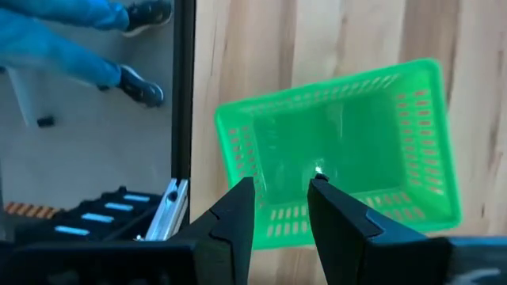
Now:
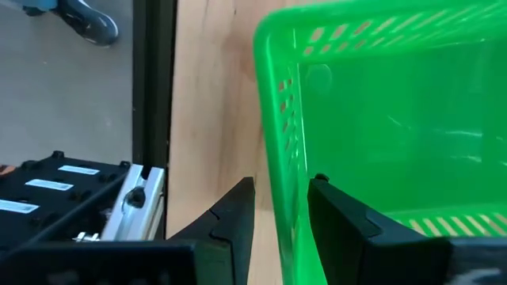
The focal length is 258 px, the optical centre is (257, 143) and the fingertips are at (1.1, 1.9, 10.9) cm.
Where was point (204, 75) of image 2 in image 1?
[208, 127]
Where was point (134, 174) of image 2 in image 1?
[172, 184]
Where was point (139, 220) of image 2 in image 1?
[173, 210]
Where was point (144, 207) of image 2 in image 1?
[176, 202]
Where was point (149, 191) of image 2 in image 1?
[179, 192]
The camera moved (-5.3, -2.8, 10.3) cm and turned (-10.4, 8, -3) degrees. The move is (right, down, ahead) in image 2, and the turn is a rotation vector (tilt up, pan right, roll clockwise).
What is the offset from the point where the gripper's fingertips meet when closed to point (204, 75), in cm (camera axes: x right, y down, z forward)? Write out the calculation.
In image 1: (208, 127)
Lens distortion: small
Without the rotation = (208, 127) rotated by (10.4, -8, 3) degrees = (169, 74)
Parallax in x = 169 - 204 = -35 px
Pixels from centre = 169 - 257 = -88 px
Depth = (focal length * move right - pixels from centre * move ahead) / parallax = (258 * (-5.3) - (-88) * 10.3) / (-35) = (-1367.4 - (-906.4)) / (-35) = -461 / (-35) = 13.2 cm
Right of the camera = (x - centre x) * depth / focal length = (204 - 257) * 13.2 / 258 = -2.7 cm
Down from the camera = (y - centre y) * depth / focal length = (75 - 143) * 13.2 / 258 = -3.5 cm
From the fingertips = (right, down, depth) - fingertips = (-2.7, -3.5, 13.2) - (1.1, 1.9, 10.9) = (-3.8, -5.4, 2.3) cm
Between the fingers? no
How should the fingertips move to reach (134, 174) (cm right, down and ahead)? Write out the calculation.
In image 1: (172, 184)
Lens distortion: small
Without the rotation = (172, 184) rotated by (10.4, -8, 3) degrees = (130, 132)
Parallax in y = 132 - 174 = -42 px
Pixels from centre = 132 - 143 = -11 px
Depth = (focal length * move down - pixels from centre * move ahead) / parallax = (258 * (-2.8) - (-11) * 10.3) / (-42) = (-722.4 - (-113.3)) / (-42) = -609.1 / (-42) = 14.5 cm
Right of the camera = (x - centre x) * depth / focal length = (134 - 257) * 14.5 / 258 = -6.9 cm
Down from the camera = (y - centre y) * depth / focal length = (174 - 143) * 14.5 / 258 = 1.7 cm
From the fingertips = (right, down, depth) - fingertips = (-6.9, 1.7, 14.5) - (1.1, 1.9, 10.9) = (-8.0, -0.2, 3.6) cm
Between the fingers? no
